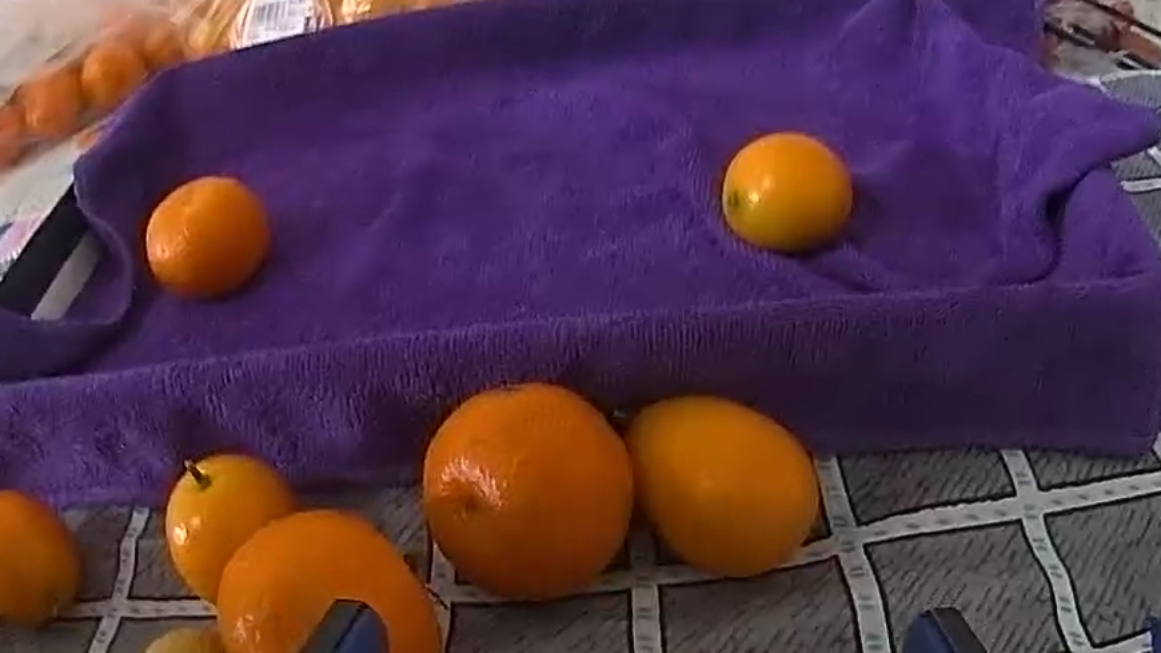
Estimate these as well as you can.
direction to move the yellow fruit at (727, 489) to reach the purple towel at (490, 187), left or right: left
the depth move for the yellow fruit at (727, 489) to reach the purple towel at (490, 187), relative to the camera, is farther
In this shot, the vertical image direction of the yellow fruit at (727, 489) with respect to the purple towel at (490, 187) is down.
